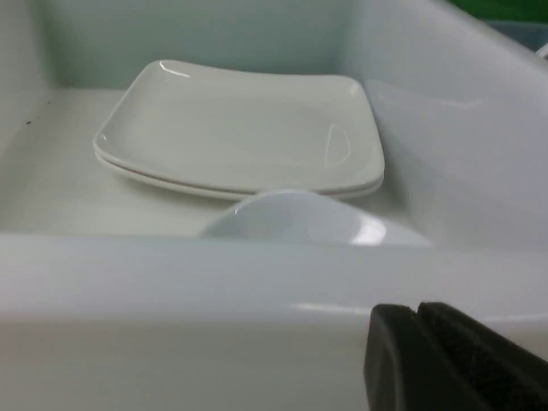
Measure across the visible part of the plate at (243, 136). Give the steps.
True span ≈ 24.2 cm
Edges: (105, 121), (382, 147)
Span in pixels = sqrt((382 - 105)^2 + (147 - 121)^2) = 278 px
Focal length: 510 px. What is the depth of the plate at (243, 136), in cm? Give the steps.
Depth = focal length * true span / span in pixels = 510 * 24.2 / 278 = 44.4 cm
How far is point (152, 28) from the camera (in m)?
0.540
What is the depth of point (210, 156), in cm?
43.7
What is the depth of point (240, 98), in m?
0.533
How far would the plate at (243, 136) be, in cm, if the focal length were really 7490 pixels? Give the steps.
Depth = focal length * true span / span in pixels = 7490 * 24.2 / 278 = 652.0 cm
